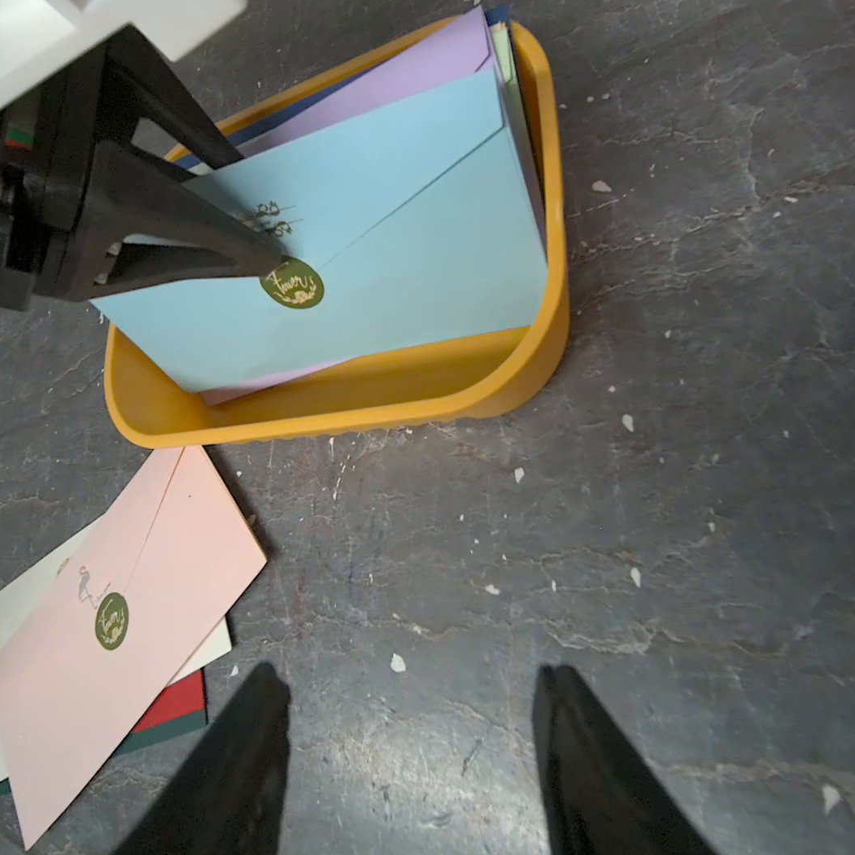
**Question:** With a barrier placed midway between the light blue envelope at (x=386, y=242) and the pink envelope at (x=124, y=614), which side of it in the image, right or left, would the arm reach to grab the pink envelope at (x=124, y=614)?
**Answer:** left

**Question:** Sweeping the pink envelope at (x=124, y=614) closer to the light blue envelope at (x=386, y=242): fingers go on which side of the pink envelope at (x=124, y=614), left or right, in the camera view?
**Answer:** left

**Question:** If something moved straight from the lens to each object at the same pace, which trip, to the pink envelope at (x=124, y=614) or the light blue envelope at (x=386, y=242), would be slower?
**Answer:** the pink envelope

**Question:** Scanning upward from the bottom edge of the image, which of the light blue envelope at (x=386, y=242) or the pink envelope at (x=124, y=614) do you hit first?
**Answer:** the pink envelope

